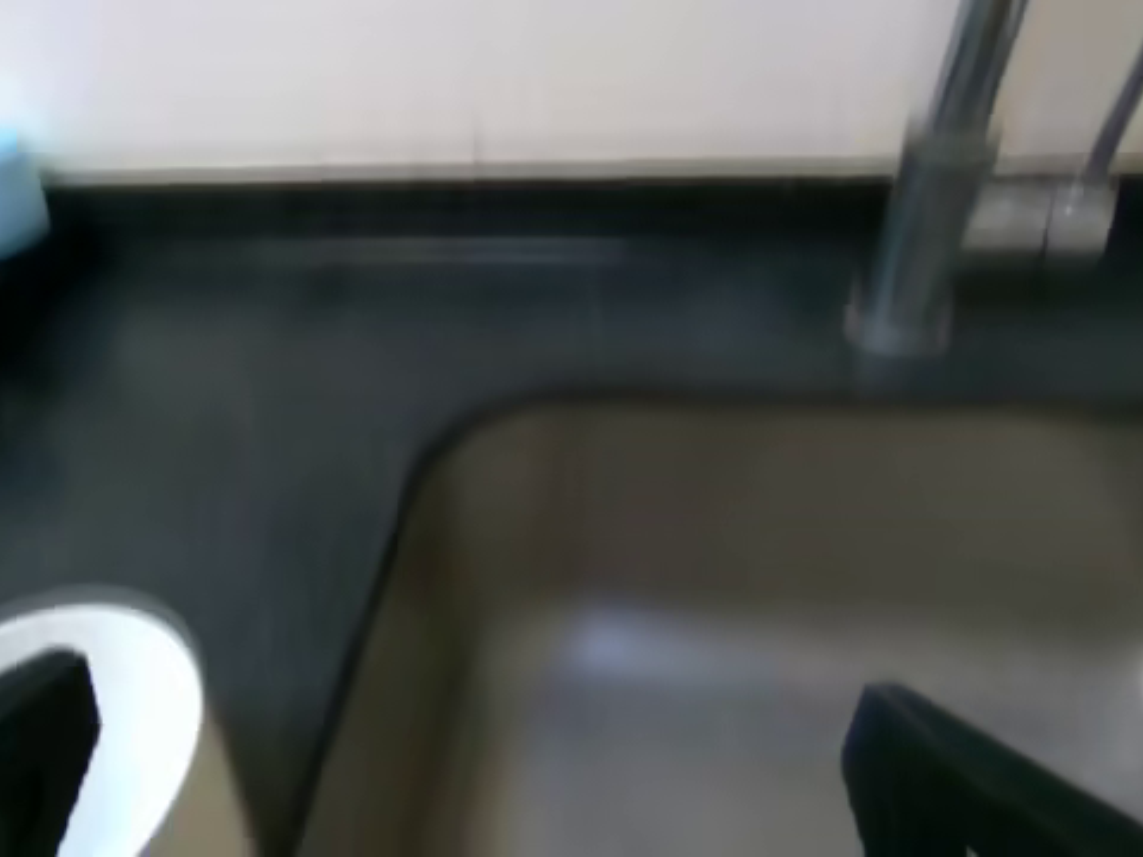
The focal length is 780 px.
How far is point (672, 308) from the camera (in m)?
0.427
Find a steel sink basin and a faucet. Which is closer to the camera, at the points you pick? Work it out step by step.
Steel sink basin: at (682, 567), depth ~ 39.3 cm
Faucet: at (963, 213), depth ~ 34.1 cm
Comparison: 34.1 < 39.3
Answer: faucet
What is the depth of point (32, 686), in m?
0.087
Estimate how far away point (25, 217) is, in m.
0.475
